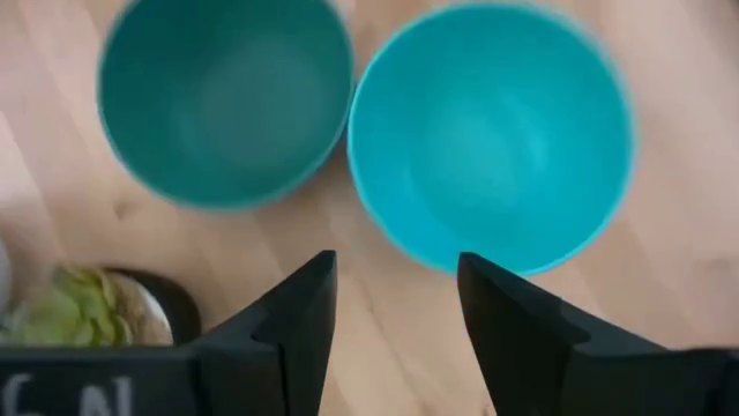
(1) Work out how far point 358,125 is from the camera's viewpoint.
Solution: approx. 226 mm
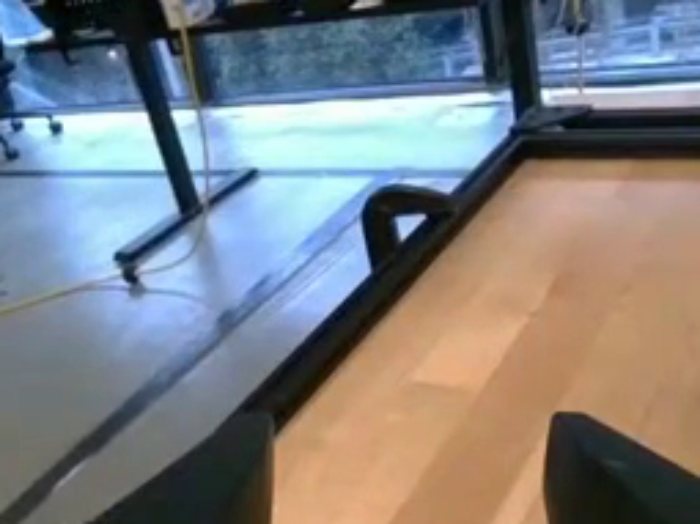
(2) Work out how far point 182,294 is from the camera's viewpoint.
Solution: approx. 2745 mm
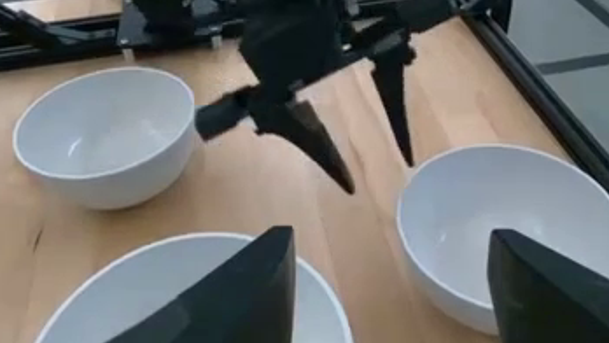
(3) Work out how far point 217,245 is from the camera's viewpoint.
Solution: approx. 319 mm
